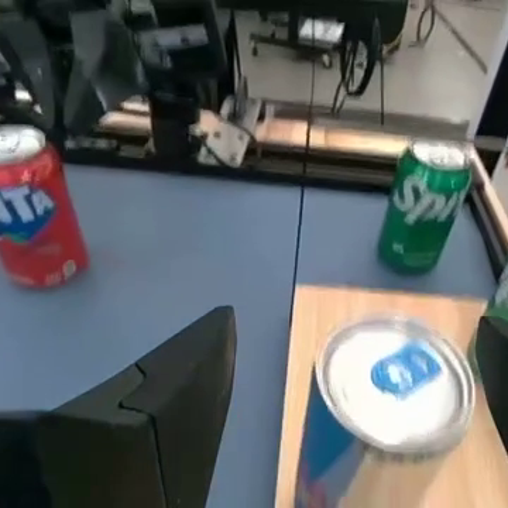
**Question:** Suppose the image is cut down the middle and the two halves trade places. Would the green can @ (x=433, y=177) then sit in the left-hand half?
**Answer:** yes

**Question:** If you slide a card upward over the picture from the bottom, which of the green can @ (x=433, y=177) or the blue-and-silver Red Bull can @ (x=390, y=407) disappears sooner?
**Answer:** the blue-and-silver Red Bull can

